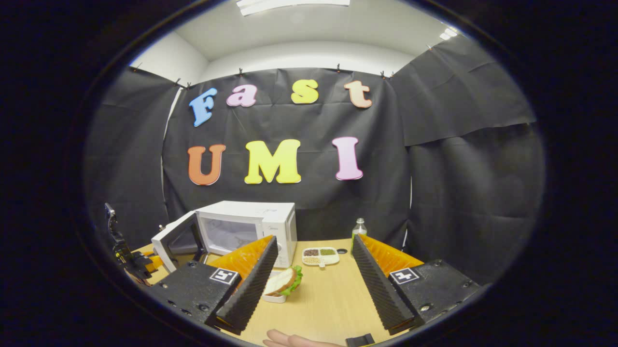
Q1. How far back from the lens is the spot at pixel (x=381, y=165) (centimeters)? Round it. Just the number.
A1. 93

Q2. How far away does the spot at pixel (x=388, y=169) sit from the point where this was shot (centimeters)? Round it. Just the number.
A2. 92

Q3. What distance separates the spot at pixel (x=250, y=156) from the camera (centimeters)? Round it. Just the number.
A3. 94

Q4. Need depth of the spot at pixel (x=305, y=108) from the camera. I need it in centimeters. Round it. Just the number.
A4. 94

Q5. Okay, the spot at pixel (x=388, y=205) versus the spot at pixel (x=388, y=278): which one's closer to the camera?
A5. spot at pixel (x=388, y=278)

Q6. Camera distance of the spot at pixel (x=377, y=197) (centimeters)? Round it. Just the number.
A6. 92

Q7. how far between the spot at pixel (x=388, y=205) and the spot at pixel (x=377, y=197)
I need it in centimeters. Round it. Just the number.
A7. 10

